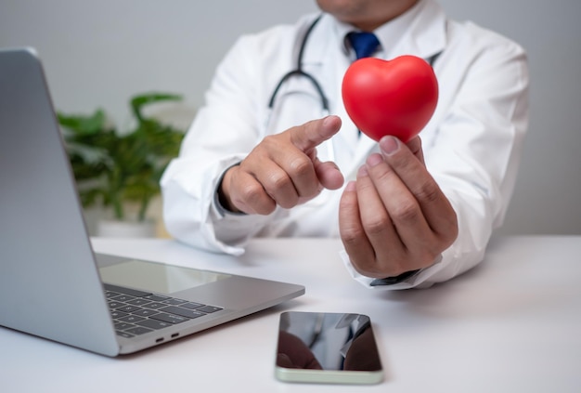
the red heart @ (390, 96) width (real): 78 millimetres
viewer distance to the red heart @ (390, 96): 739 millimetres
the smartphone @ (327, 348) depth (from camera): 672 millimetres
